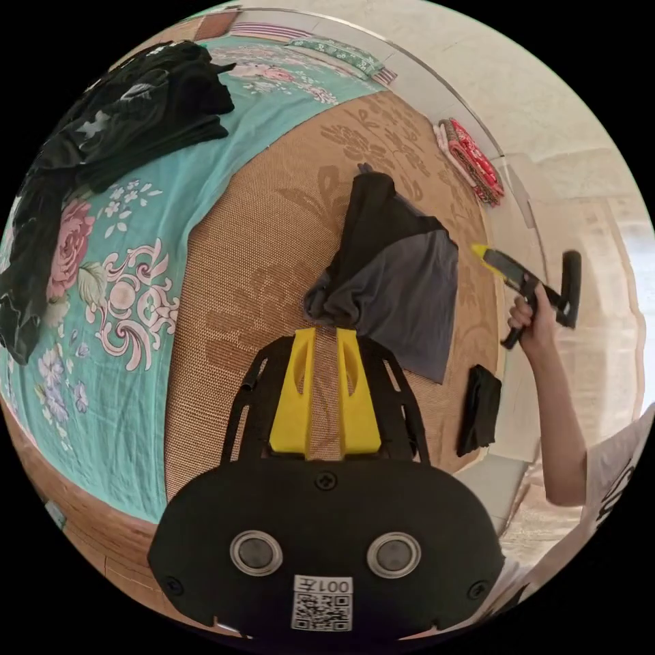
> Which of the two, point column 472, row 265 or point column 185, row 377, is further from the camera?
Point column 472, row 265 is further.
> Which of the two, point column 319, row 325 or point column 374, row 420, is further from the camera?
Point column 319, row 325 is further.
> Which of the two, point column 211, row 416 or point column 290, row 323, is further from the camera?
Point column 290, row 323 is further.
